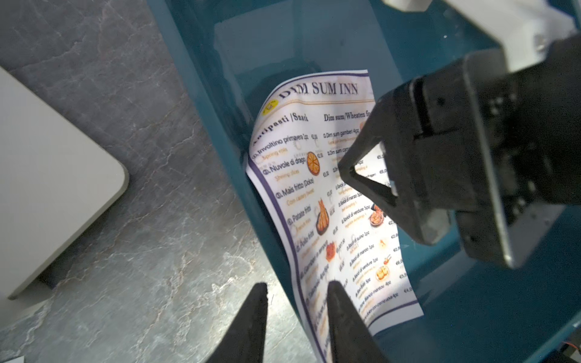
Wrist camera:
Question: How far into the scene is the loose menu at 314,194, counting from the camera?
Answer: 12.9 cm

Question: How far into the scene is the surface at 188,191, counting from the camera?
Answer: 16.4 cm

Question: How far into the scene is the surface at 331,11, counting from the camera?
Answer: 18.1 cm

Question: How far into the scene is the surface at 264,254, counting from the camera?
Answer: 17.4 cm

Question: How far into the scene is the surface at 396,329, counting from the camera?
Answer: 17.6 cm

Question: How far into the scene is the surface at 229,63, counting from the camera?
Answer: 16.3 cm

Question: Depth to the surface at 456,305, please.
Answer: 18.3 cm

Question: Determine the distance from the surface at 456,305 to the loose menu at 314,194.
Answer: 17.4 cm

